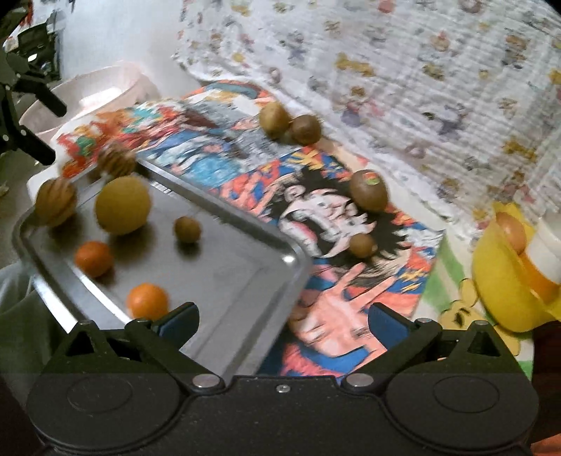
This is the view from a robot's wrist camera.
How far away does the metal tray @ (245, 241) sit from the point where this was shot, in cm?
26.9 centimeters
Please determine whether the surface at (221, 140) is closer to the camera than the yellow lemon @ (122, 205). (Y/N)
N
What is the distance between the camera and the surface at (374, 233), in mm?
328 millimeters
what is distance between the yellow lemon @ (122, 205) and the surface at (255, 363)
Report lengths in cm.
17.8 centimeters
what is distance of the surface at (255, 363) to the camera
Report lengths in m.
0.178 meters
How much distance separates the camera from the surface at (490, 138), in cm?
28.8 centimeters
